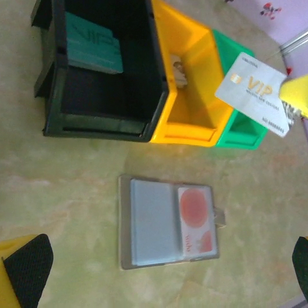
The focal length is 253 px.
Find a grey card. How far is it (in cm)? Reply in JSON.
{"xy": [255, 93], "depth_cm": 26.0}
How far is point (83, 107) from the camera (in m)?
0.289
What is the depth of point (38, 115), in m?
0.258
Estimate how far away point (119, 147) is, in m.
0.310
